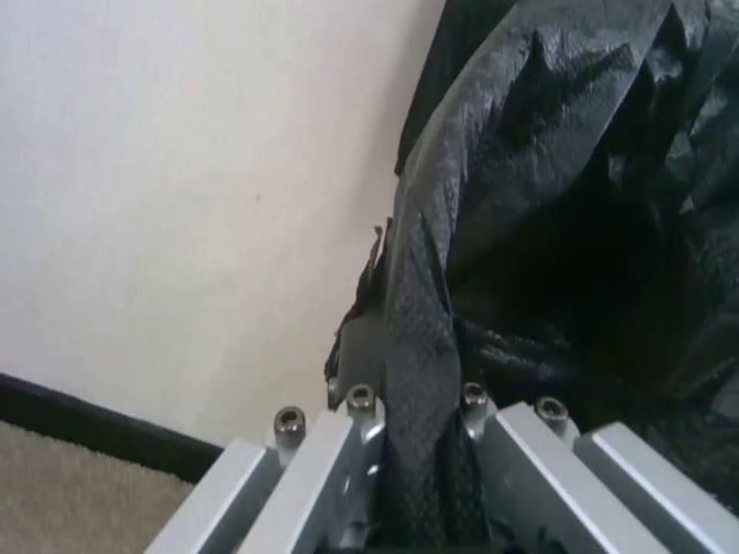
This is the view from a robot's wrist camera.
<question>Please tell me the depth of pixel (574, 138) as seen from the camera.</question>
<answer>roughly 126 mm</answer>
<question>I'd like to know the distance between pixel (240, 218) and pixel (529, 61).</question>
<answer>roughly 335 mm</answer>
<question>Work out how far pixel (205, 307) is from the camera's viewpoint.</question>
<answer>roughly 431 mm</answer>
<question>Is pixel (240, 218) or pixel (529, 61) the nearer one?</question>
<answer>pixel (529, 61)</answer>
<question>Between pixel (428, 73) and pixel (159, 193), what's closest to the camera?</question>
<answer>pixel (428, 73)</answer>
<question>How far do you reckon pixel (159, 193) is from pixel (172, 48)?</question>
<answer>roughly 109 mm</answer>
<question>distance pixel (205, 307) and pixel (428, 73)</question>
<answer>roughly 308 mm</answer>
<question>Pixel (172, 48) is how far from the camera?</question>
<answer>roughly 325 mm</answer>
